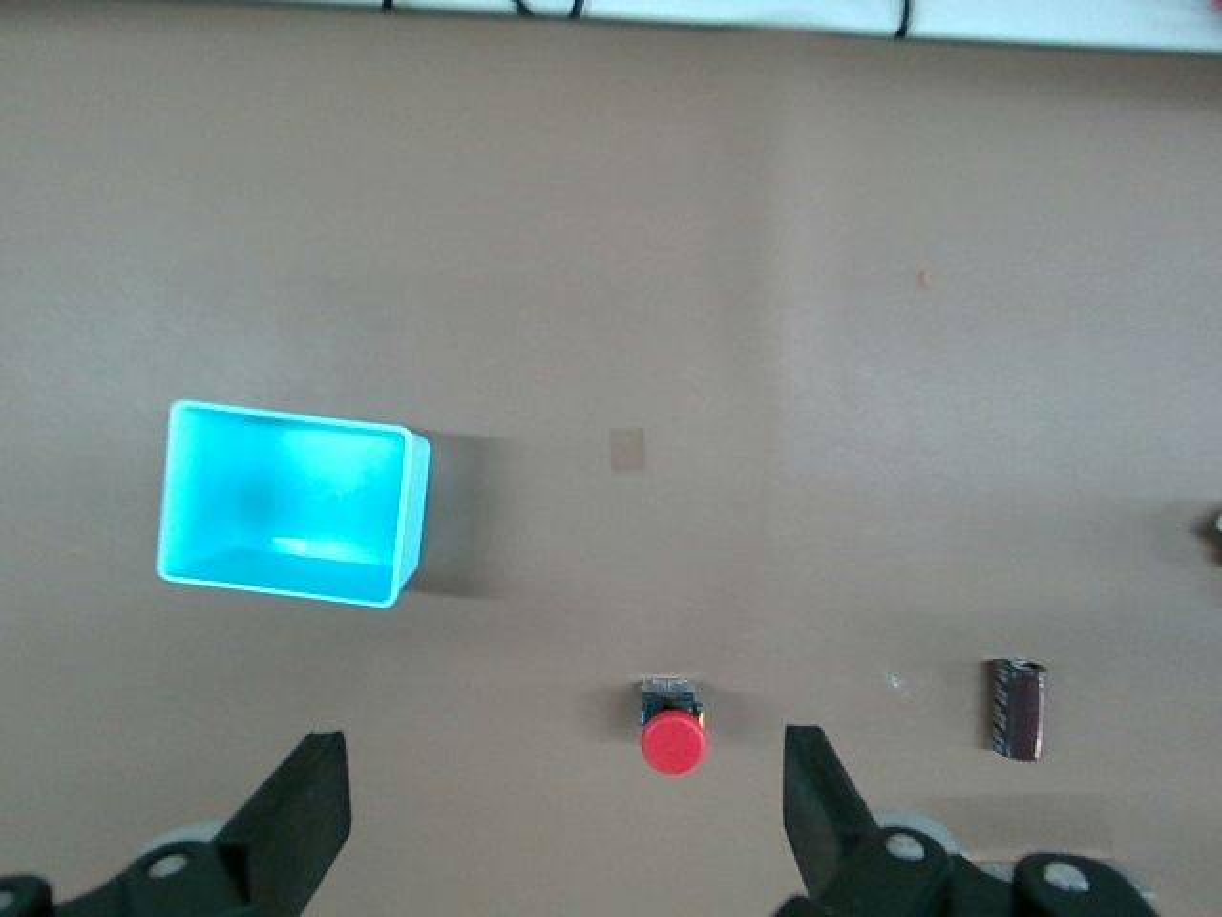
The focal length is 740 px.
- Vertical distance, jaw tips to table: 34.1 cm.
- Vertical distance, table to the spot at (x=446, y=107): 0.0 cm.
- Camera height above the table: 50.2 cm.
